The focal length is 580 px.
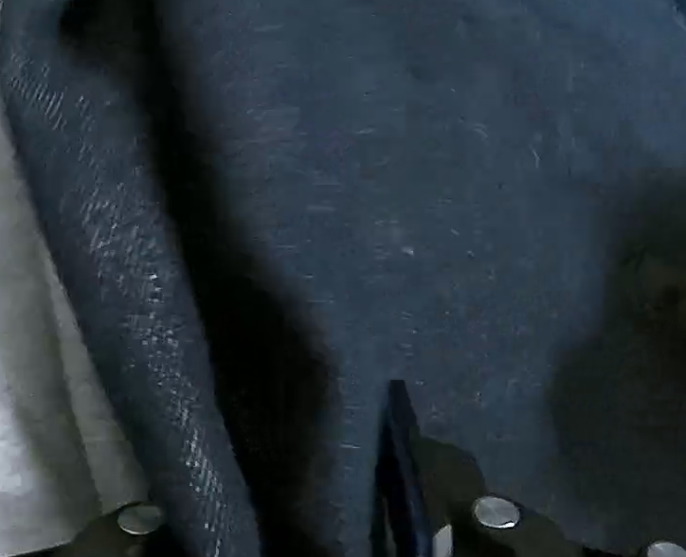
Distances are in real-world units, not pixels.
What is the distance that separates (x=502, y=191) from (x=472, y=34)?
1.95 inches

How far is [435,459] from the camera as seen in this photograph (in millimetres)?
100

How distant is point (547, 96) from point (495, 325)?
0.249 feet

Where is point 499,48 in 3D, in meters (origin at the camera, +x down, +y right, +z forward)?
(-0.071, 0.049, 0.167)

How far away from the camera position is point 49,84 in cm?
8.8

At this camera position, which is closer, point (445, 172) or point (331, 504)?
point (331, 504)

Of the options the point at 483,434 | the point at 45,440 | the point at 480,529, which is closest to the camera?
the point at 480,529

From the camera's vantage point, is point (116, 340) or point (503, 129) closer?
point (116, 340)

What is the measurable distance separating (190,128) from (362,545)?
8.1 cm

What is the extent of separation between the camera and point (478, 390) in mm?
150

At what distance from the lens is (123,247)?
3.45 inches

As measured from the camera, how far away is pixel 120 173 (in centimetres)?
9.1

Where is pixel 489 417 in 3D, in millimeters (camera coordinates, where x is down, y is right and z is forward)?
(37, 40, 151)

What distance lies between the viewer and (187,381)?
8.6cm

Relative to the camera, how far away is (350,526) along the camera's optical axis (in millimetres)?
94

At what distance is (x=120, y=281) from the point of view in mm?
85

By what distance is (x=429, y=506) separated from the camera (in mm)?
87

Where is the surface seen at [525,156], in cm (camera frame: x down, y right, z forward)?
(-3.7, 5.5, 16.8)

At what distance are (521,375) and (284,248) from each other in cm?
8.9

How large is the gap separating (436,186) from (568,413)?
0.083m

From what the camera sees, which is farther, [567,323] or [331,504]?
[567,323]

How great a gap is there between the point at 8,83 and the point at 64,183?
24mm

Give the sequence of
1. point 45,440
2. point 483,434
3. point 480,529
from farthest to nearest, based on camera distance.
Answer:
point 483,434 → point 45,440 → point 480,529
